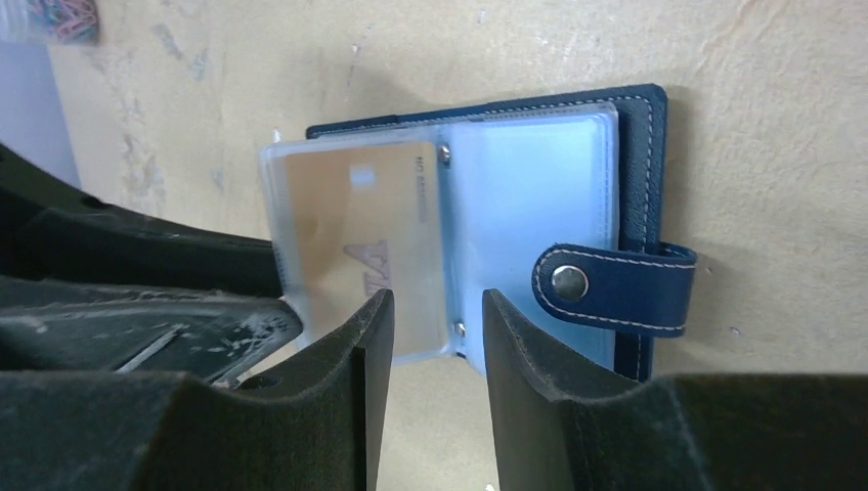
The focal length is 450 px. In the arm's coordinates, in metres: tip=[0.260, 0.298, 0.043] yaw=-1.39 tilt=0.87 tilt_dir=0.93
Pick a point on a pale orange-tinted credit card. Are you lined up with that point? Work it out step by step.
Pale orange-tinted credit card: pixel (362, 189)
Spot straight below the gripper: (471, 281)
Gap right in the picture ≈ -0.028 m
Gap up in the picture ≈ 0.035 m
Picture right, in the arm's axes = (cos(yaw), sin(yaw)) = (cos(-1.39), sin(-1.39)) = (0.180, -0.984)
Picture up, in the arm's axes = (-sin(yaw), cos(yaw)) = (0.984, 0.180)
Move = gap right × picture right + gap up × picture up = -0.028 × (0.180, -0.984) + 0.035 × (0.984, 0.180) = (0.029, 0.034) m
Target = tip + move = (0.260, 0.298) + (0.029, 0.034) = (0.289, 0.332) m
Length of the move = √(0.029² + 0.034²) = 0.045 m
Lined up (within 0.02 m)? 0.045 ≥ 0.02, so no
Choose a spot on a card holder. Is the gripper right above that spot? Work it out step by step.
Card holder: pixel (607, 283)
Spot straight below the gripper: (471, 281)
Gap right in the picture ≈ 0.054 m
Gap up in the picture ≈ 0.017 m
Picture right, in the arm's axes = (cos(yaw), sin(yaw)) = (cos(-1.39), sin(-1.39)) = (0.180, -0.984)
Picture up, in the arm's axes = (-sin(yaw), cos(yaw)) = (0.984, 0.180)
Move = gap right × picture right + gap up × picture up = 0.054 × (0.180, -0.984) + 0.017 × (0.984, 0.180) = (0.026, -0.050) m
Target = tip + move = (0.260, 0.298) + (0.026, -0.050) = (0.286, 0.248) m
Length of the move = √(0.026² + (-0.050)²) = 0.056 m
Lined up (within 0.02 m)? 0.056 ≥ 0.02, so no
